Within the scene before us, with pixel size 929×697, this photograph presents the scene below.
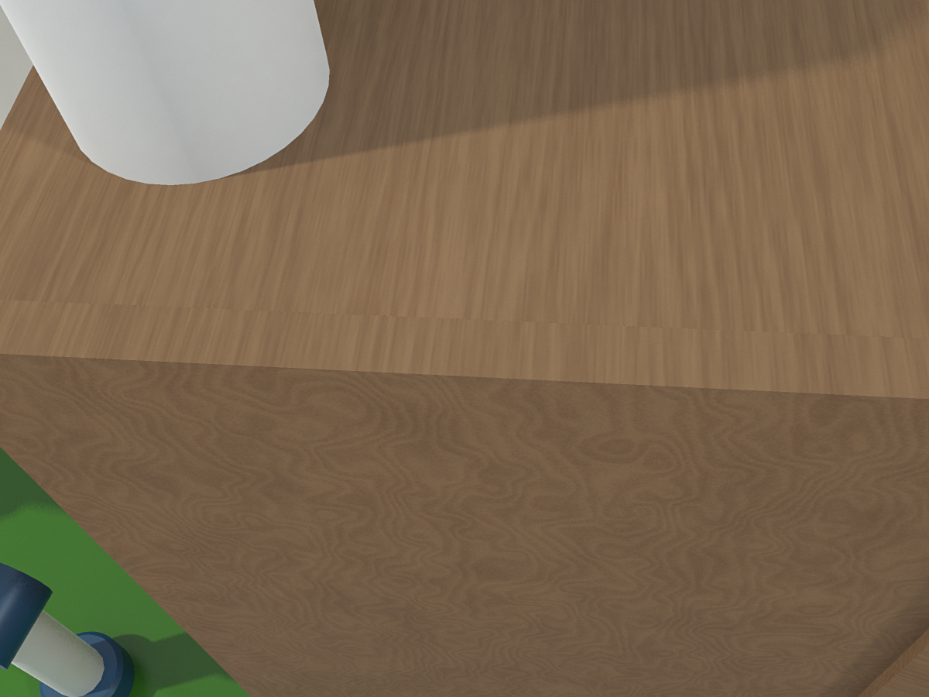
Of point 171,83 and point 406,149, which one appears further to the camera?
point 406,149

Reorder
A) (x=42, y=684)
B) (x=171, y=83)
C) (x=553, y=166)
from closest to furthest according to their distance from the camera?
(x=171, y=83) → (x=553, y=166) → (x=42, y=684)

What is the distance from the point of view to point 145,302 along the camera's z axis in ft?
0.77

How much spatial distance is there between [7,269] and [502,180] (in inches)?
5.00

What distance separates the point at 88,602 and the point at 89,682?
4.08 inches

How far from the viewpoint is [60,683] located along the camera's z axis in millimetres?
768

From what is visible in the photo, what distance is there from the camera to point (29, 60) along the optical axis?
2.53 metres

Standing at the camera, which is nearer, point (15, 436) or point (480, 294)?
point (480, 294)

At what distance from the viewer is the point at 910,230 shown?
23.1cm

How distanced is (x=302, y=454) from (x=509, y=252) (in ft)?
0.26

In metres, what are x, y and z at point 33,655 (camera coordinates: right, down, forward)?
(-0.317, 0.226, 0.716)

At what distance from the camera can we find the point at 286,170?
0.26 m

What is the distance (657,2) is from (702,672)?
256 mm

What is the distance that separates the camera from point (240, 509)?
0.29 m

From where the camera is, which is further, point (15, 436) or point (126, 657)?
point (126, 657)

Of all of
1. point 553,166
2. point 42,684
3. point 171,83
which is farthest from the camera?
point 42,684

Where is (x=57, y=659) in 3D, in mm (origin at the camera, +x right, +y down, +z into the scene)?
(-310, 237, 742)

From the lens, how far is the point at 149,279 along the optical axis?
240 millimetres

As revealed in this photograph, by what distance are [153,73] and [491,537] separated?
160 mm

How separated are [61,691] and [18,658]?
0.307 ft

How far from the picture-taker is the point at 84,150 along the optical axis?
0.26m

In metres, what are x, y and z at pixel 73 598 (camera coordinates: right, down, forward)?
(-0.356, 0.227, 0.886)

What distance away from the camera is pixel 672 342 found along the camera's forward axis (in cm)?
21.8
